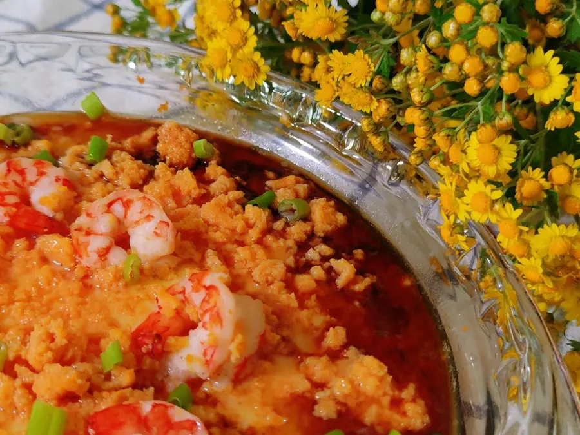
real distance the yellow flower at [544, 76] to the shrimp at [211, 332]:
0.147 metres
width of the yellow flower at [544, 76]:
0.019 metres
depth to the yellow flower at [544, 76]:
0.308 metres
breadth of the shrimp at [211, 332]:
0.038 metres
